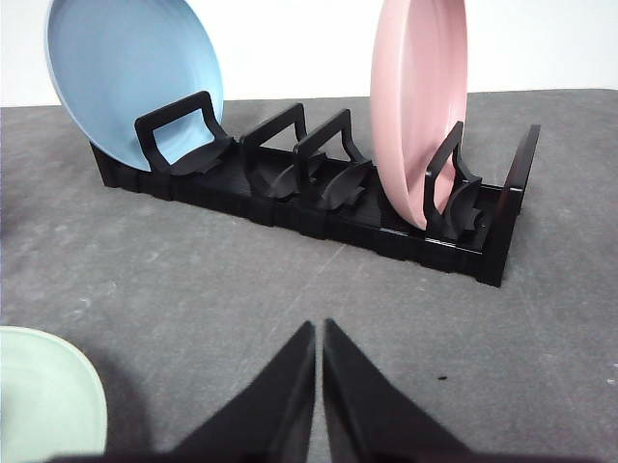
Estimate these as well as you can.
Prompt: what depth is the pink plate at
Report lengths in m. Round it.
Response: 0.37 metres

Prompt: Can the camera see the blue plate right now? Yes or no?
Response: yes

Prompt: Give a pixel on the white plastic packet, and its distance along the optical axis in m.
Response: can't see any white plastic packet

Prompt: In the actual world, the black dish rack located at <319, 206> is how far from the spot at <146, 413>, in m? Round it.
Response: 0.20 metres

